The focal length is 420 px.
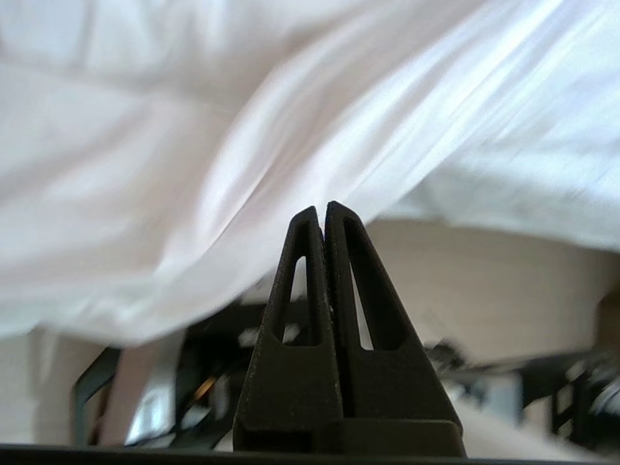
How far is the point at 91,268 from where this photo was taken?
0.240 m

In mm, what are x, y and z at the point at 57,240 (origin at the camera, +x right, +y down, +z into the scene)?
(-150, 5, 240)

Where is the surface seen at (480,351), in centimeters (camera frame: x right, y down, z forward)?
(53.8, 37.7, 135.8)

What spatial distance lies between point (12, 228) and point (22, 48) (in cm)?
11.5

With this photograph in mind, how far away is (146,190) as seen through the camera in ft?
0.854

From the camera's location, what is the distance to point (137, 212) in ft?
0.836

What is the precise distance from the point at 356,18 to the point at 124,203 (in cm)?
20.6

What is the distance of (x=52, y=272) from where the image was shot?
23.5 cm

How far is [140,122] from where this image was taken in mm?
274

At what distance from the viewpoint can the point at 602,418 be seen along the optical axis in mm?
512

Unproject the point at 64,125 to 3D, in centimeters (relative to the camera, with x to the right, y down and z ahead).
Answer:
(-15.6, -6.8, 25.9)

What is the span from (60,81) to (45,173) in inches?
2.58

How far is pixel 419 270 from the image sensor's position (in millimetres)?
1207

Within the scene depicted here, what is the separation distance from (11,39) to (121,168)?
3.99 inches

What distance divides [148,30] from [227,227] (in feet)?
0.491

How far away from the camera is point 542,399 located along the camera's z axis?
52.7 cm

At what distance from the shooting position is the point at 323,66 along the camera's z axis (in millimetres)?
288

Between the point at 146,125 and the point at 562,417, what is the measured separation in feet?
1.918
